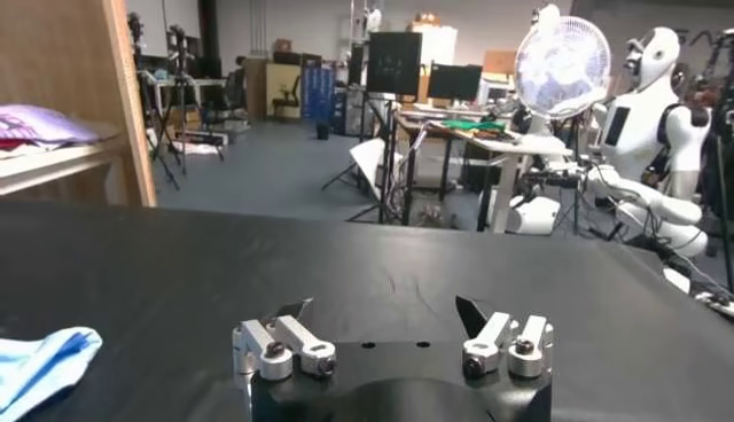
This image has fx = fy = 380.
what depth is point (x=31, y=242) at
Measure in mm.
I'd estimate 471 millimeters.

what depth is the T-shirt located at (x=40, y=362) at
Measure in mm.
I'd estimate 262 millimeters.

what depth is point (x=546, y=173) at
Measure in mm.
I'd estimate 1398 millimeters.

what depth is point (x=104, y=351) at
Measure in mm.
I'd estimate 310 millimeters.

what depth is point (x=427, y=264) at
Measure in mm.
I'd estimate 494 millimeters.

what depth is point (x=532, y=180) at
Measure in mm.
I'd estimate 1391 millimeters.

